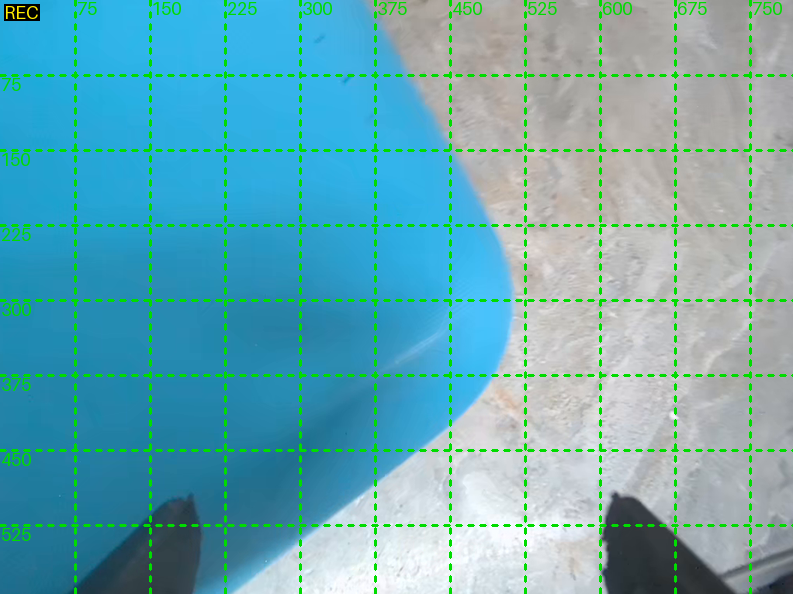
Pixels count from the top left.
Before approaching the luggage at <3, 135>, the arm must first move 3.5in left and 2.0in up.
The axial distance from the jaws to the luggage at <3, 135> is 2.1in.
